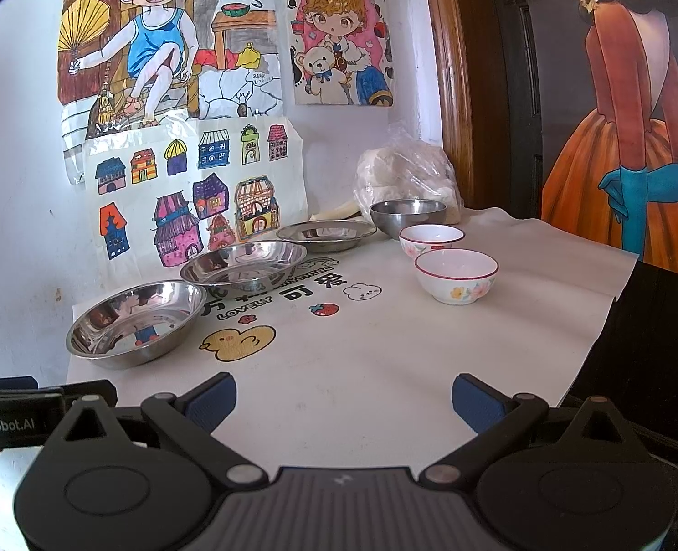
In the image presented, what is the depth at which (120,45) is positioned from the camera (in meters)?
0.333

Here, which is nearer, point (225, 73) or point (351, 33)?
point (225, 73)

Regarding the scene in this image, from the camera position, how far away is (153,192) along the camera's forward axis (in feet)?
1.465

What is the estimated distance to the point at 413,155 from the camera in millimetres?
565

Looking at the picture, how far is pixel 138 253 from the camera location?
17.89 inches

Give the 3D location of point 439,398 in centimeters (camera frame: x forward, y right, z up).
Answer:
(21.3, 6.9, -8.4)

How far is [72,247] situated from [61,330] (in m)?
0.133

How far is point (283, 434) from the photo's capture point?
0.197 m

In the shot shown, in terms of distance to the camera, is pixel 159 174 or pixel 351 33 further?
pixel 351 33

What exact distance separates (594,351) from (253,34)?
2.130 feet

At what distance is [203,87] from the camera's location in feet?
1.461

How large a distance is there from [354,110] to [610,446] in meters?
0.696

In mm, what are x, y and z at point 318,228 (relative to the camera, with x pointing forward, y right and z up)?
(587, -36, 82)

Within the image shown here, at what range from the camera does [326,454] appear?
0.180 metres

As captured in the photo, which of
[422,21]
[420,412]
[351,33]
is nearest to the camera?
[420,412]

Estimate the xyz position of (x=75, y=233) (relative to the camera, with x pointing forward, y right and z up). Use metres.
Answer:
(0.381, -0.386, 0.068)

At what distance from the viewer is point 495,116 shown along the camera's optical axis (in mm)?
715

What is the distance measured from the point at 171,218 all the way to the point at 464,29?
722 mm

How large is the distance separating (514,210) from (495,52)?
1.476 feet

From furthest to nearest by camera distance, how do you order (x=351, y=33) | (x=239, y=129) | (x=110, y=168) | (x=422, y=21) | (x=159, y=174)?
(x=422, y=21), (x=351, y=33), (x=239, y=129), (x=159, y=174), (x=110, y=168)

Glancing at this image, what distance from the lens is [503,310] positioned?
30.7 centimetres

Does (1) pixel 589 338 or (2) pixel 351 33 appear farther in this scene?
(2) pixel 351 33

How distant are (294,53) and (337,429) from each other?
1.980ft
